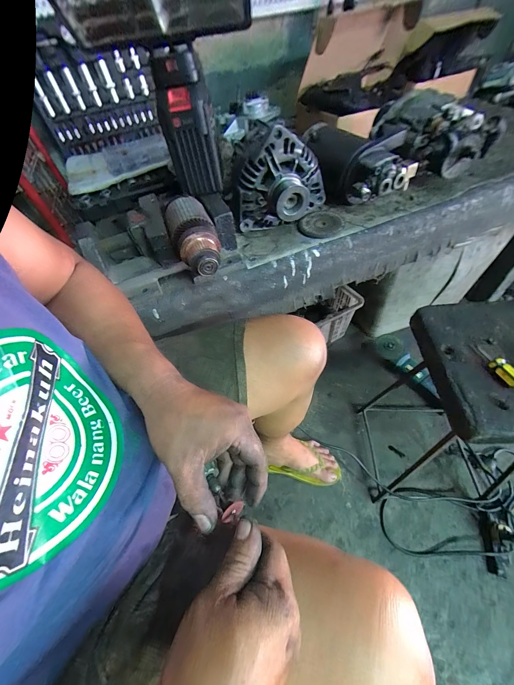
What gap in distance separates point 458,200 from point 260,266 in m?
0.467

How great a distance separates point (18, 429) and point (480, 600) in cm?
94.3

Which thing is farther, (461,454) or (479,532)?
(461,454)

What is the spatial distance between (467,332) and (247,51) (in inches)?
34.03

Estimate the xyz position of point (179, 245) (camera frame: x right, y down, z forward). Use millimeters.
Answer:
(-118, -148, 422)

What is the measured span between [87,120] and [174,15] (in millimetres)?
556

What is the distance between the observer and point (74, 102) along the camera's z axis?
700mm

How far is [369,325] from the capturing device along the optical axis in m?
1.037

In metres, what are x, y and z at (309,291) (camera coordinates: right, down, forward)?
(0.111, -0.109, 0.587)

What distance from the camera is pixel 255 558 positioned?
0.696ft

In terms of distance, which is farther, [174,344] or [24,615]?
[174,344]

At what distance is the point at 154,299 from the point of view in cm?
47.8

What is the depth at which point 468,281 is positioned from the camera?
91.3 centimetres

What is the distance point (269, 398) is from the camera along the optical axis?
40.6 centimetres

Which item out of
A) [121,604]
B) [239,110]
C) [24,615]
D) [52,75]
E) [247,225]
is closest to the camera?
[24,615]

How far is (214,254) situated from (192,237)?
0.150ft

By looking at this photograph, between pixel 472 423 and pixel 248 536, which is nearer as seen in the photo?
pixel 248 536

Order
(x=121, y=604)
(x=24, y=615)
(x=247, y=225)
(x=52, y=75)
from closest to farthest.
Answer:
(x=24, y=615) < (x=121, y=604) < (x=247, y=225) < (x=52, y=75)

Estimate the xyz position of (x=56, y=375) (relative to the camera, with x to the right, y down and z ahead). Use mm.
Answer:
(-188, 31, 260)

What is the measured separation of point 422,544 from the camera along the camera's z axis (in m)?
0.683

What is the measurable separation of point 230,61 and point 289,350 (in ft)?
2.980

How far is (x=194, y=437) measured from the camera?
247mm

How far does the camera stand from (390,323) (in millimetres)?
999
